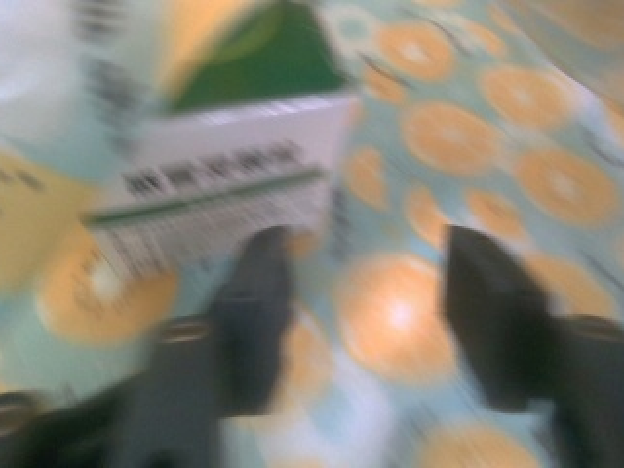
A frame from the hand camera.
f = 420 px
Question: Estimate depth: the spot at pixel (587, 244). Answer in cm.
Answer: Approximately 18.5cm.

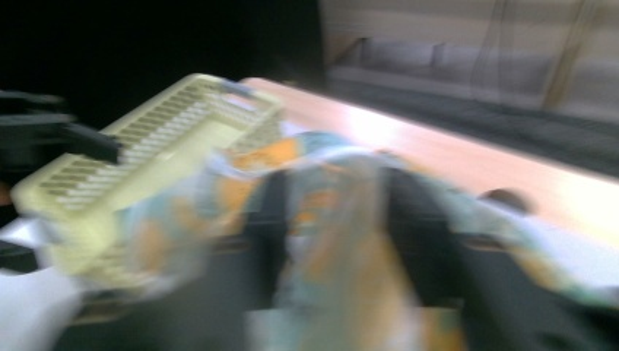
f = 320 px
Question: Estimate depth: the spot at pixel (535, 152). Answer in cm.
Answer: Approximately 120.6cm.

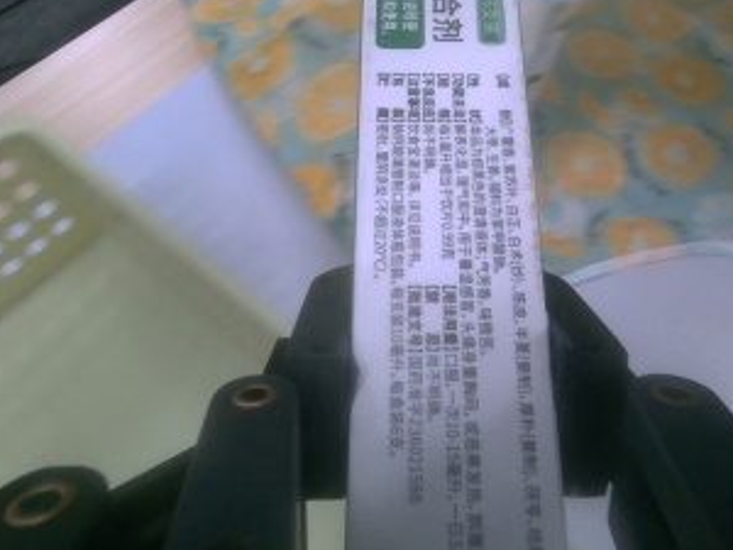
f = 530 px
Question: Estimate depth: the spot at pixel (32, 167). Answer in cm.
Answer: Approximately 24.1cm.

